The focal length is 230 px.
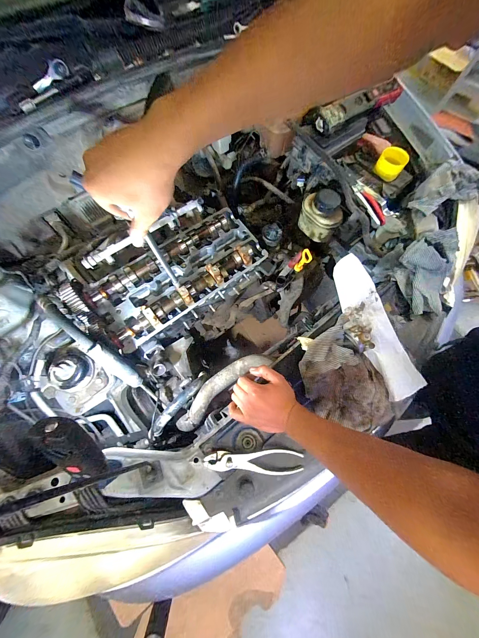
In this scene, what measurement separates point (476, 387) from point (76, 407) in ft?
3.094

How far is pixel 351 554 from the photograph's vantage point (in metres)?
1.109

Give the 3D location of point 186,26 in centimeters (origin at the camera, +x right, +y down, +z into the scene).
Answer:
(-13.2, -73.1, 58.1)

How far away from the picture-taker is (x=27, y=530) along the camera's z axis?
14.64 inches

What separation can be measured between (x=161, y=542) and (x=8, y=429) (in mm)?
394

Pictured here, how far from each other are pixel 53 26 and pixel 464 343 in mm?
1135

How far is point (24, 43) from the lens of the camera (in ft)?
1.564

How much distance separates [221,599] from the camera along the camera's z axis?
1035mm

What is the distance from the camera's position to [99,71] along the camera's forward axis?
53.2cm

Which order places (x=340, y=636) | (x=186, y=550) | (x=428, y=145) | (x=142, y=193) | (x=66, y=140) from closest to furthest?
(x=142, y=193)
(x=186, y=550)
(x=66, y=140)
(x=428, y=145)
(x=340, y=636)

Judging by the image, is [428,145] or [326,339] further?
[428,145]

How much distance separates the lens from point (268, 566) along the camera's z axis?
3.540ft

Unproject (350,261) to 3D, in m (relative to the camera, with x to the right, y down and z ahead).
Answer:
(0.261, -0.134, 0.546)

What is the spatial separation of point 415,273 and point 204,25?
0.815 metres

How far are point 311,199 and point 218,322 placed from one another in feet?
1.680

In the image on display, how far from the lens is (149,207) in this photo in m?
0.279

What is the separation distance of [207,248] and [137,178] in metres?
0.384

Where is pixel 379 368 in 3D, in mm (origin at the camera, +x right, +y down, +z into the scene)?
(315, 111, 523)

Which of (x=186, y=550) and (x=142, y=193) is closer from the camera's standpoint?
(x=142, y=193)

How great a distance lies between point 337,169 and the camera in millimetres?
645

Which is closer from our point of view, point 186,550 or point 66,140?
point 186,550

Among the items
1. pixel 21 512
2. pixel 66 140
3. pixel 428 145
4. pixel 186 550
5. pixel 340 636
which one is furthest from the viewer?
pixel 340 636

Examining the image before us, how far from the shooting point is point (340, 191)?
2.047 feet
